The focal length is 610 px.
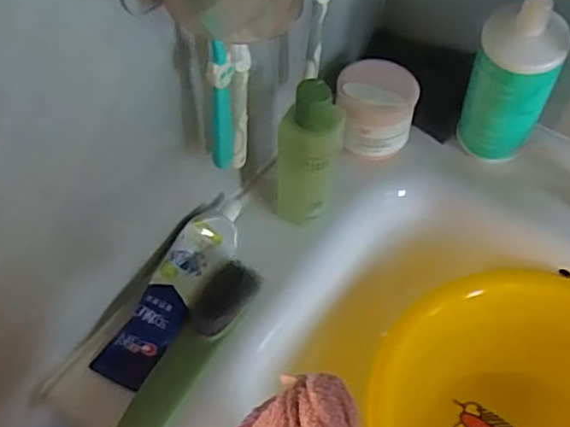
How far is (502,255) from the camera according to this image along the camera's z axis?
22.44 inches

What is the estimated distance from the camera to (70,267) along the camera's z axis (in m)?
0.413

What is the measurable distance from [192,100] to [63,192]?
0.111 metres

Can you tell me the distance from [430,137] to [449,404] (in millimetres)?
261

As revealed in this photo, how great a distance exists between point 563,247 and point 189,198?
344mm

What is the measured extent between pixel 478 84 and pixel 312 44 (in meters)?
0.159

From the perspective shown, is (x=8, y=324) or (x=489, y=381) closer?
(x=8, y=324)

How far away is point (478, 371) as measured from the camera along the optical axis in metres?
0.568

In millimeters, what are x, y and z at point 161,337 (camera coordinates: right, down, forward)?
(-92, 93, 460)

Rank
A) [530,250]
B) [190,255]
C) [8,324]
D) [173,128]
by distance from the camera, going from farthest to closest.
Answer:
[530,250] > [190,255] > [173,128] > [8,324]

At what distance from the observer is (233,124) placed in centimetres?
42.2

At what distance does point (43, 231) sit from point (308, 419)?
201 millimetres

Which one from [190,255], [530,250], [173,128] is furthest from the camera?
[530,250]

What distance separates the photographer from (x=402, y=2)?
0.619m

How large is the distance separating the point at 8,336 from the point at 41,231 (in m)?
0.075

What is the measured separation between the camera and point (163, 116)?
1.369ft

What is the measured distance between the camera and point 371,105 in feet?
1.792

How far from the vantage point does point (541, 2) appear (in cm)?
44.0

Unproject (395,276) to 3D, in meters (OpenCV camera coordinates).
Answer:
(0.106, 0.061, 0.579)

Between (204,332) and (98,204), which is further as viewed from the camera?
(204,332)

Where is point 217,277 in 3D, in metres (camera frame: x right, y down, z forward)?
(-0.052, 0.050, 0.477)

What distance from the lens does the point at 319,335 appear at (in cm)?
55.3

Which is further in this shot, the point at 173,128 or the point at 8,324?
the point at 173,128
